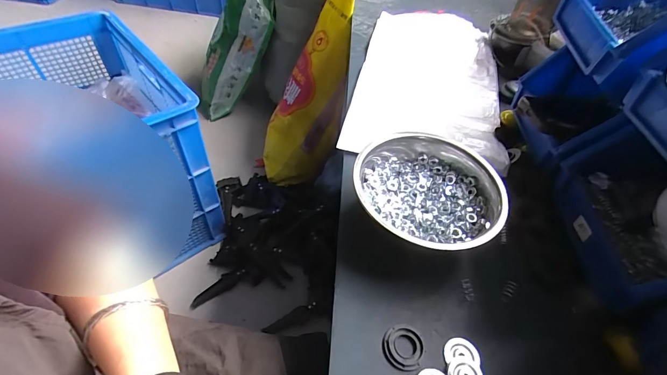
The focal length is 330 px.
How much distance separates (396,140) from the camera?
478 millimetres

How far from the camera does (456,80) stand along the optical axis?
699 millimetres

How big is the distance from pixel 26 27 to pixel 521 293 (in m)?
1.146

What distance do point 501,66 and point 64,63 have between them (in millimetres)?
1070

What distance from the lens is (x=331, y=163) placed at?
41.27 inches

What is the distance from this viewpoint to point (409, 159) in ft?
1.619

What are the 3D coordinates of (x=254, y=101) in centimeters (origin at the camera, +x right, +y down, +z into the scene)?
(-32.5, -35.6, 136.2)

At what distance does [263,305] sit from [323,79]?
2.265 ft

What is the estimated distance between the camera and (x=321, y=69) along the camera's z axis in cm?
100.9

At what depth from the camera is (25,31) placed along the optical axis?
0.794 m

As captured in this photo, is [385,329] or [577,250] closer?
[385,329]

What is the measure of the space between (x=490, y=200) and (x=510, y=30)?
0.522m

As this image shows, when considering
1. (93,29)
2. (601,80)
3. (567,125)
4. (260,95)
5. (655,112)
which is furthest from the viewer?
(260,95)

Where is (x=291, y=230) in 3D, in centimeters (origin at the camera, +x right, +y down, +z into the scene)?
(-12.8, 13.0, 100.5)

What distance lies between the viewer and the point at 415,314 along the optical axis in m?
0.374

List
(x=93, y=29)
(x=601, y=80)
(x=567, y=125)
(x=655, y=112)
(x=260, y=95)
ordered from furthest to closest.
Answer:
(x=260, y=95), (x=93, y=29), (x=567, y=125), (x=601, y=80), (x=655, y=112)

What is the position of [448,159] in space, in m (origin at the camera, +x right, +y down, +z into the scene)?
(0.164, -0.039, 0.470)

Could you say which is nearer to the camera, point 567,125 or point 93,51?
point 567,125

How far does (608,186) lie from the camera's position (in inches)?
16.61

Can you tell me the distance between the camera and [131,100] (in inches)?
35.28

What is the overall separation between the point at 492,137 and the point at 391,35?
0.444m

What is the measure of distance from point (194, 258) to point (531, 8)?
105.5 cm

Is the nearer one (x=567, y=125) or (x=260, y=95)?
(x=567, y=125)
